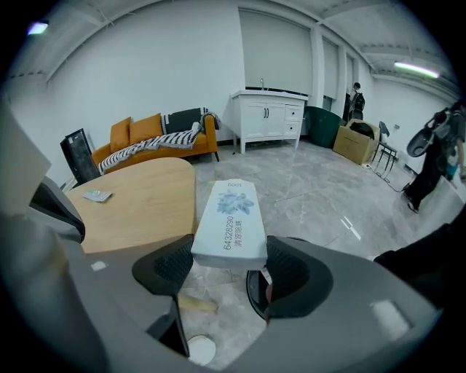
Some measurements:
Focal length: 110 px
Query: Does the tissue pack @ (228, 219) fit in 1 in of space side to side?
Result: No.
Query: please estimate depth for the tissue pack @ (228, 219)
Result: 10.4 cm.
